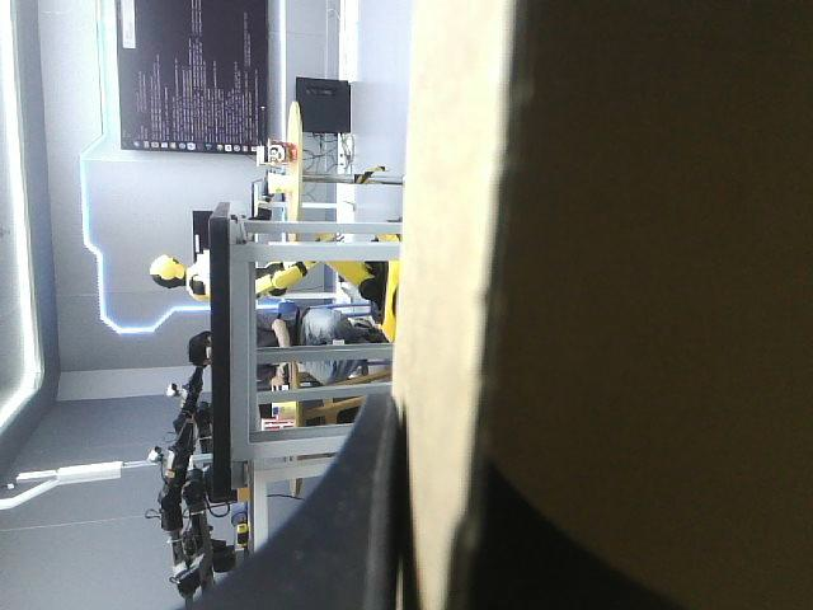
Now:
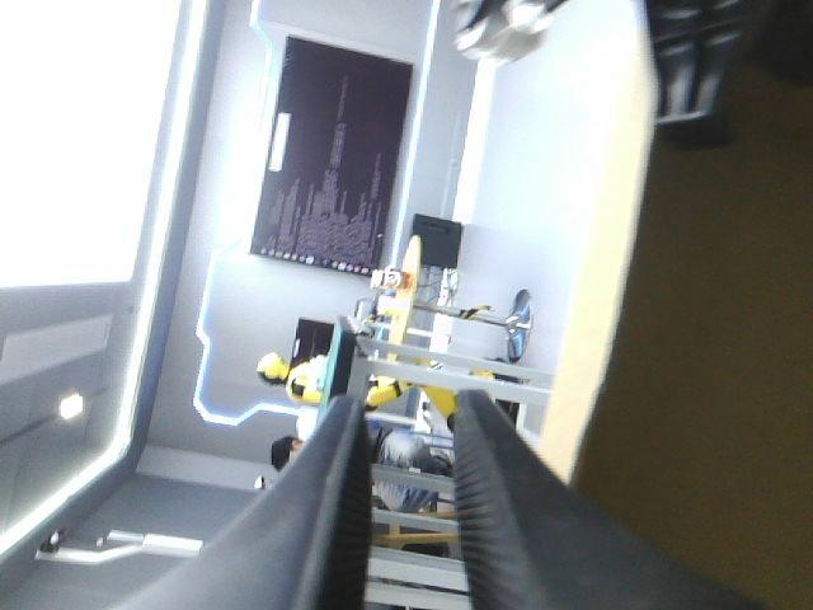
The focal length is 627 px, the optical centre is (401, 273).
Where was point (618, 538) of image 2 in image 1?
on the gripper
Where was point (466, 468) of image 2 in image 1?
on the gripper
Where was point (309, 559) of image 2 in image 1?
on the gripper
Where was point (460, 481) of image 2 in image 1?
on the gripper
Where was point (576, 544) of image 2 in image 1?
on the gripper
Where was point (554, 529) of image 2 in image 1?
on the gripper
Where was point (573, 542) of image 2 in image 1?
on the gripper
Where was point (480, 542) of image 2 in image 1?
on the gripper
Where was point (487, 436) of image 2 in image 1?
on the gripper
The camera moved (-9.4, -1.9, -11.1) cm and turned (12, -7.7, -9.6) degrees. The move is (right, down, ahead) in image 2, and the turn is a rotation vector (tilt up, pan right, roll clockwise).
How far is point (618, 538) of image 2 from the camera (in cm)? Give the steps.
In image 1: it moves with the camera, so can't triangulate
Depth by eye ≈ 6.9 cm
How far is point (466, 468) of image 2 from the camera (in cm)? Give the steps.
In image 1: it moves with the camera, so can't triangulate
Depth by eye ≈ 9.9 cm
